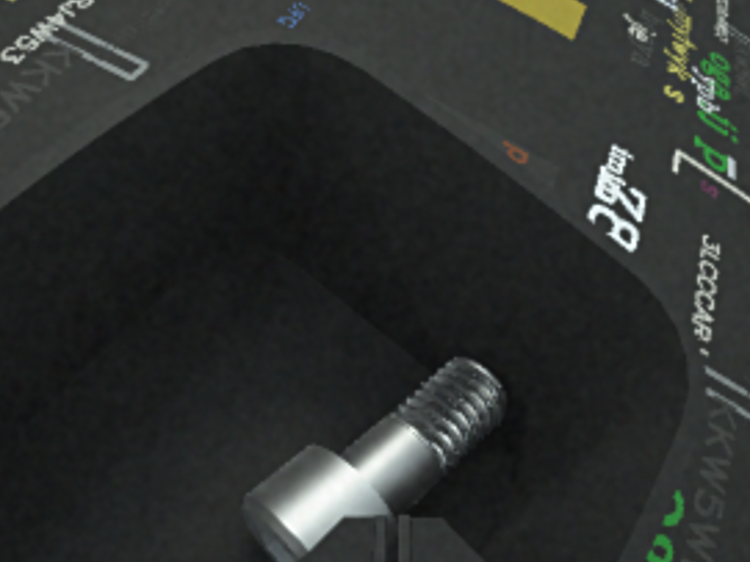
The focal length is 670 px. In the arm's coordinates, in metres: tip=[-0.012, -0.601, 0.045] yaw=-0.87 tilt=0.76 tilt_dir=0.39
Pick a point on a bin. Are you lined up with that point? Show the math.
Bin: at (175, 369)
Where the gripper would land if lowered vertically: (353, 551)
Gap right in the picture ~ -0.039 m
Gap up in the picture ~ 0.045 m
Picture right, in the arm's axes = (cos(yaw), sin(yaw)) = (cos(-0.87), sin(-0.87)) = (0.645, -0.764)
Picture up, in the arm's axes = (-sin(yaw), cos(yaw)) = (0.764, 0.645)
Move = gap right * picture right + gap up * picture up = -0.039 * (0.645, -0.764) + 0.045 * (0.764, 0.645) = (0.009, 0.059) m
Target = tip + move = (-0.012, -0.601) + (0.009, 0.059) = (-0.003, -0.542) m
Distance to move = sqrt(0.009**2 + 0.059**2) = 0.060 m
Lined up (within 0.02 m)? 0.060 >= 0.02, so no
